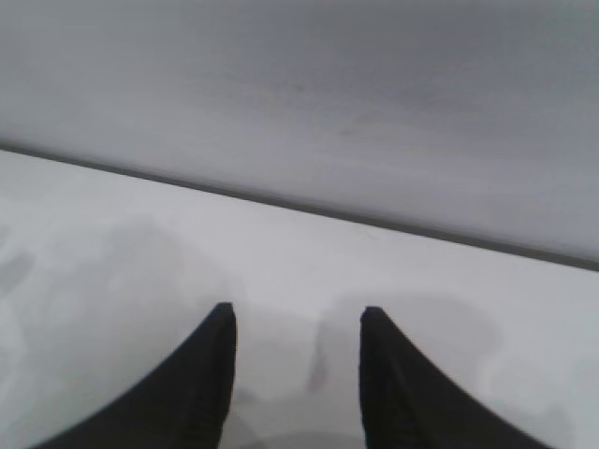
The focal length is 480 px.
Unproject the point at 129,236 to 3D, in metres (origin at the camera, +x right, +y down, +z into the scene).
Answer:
(-0.137, 0.017, 0.382)

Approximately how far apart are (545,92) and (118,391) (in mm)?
317

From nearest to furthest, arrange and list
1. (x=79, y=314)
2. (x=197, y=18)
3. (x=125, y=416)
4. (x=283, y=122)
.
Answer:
(x=125, y=416) < (x=197, y=18) < (x=283, y=122) < (x=79, y=314)

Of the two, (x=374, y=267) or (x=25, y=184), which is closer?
(x=374, y=267)

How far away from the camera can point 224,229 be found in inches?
14.39

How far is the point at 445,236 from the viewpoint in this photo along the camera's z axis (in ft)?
1.115

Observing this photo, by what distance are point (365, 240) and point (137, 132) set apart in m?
0.196

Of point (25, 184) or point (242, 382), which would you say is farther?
point (25, 184)

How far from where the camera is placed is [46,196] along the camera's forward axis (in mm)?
419

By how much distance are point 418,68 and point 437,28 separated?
0.082 ft

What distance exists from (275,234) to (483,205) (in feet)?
0.475

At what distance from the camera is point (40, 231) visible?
404 millimetres

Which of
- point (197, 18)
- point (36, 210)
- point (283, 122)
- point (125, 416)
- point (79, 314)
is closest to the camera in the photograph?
point (125, 416)

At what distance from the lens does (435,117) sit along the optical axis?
0.827 ft

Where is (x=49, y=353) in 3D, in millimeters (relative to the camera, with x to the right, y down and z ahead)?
(-187, 103, 358)

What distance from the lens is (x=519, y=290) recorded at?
0.991 feet

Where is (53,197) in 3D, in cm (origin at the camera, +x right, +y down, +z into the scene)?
(-21.4, -1.4, 41.6)

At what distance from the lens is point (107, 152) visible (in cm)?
41.5

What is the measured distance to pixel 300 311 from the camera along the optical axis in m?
0.326

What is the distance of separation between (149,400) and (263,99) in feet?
0.757

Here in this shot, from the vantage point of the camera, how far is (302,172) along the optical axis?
34.7 centimetres

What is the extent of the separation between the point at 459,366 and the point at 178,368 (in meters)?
0.243
